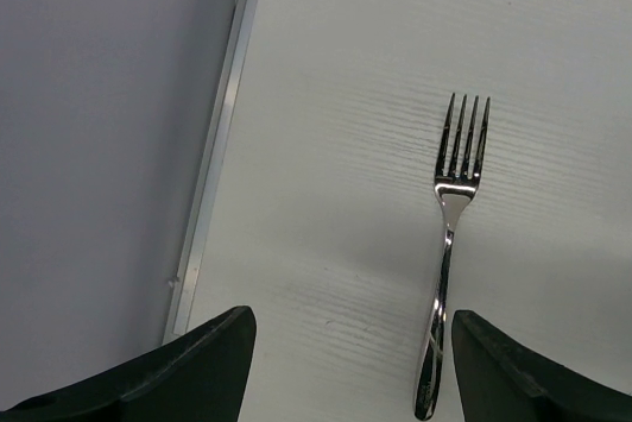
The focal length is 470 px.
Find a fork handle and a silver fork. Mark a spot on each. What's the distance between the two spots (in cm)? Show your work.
Fork handle: pixel (430, 359), depth ≈ 28.3 cm
Silver fork: pixel (457, 186), depth ≈ 27.0 cm
Offset across the image ≈ 10.4 cm
Depth offset = 28.3 - 27.0 = 1.3 cm
Total distance = √(offset across the image² + depth offset²) = √(10.4² + 1.3²) = 10.5 cm
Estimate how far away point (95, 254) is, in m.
0.259
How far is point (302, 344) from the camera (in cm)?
29.3
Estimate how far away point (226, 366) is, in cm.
12.4
